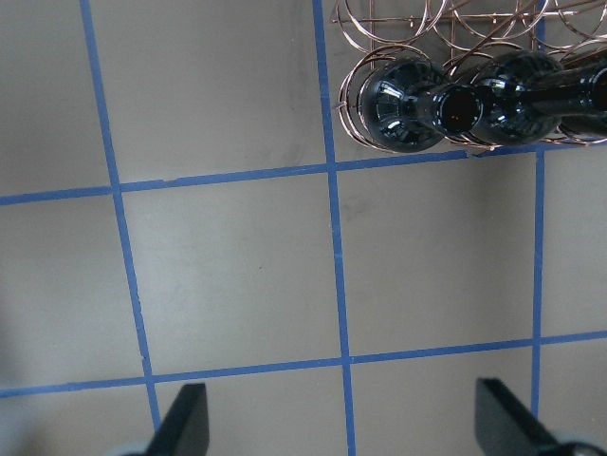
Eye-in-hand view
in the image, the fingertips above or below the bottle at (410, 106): Below.
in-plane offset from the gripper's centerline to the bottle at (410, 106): Right 60 mm, then up 124 mm.
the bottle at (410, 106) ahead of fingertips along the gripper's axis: 158 mm.
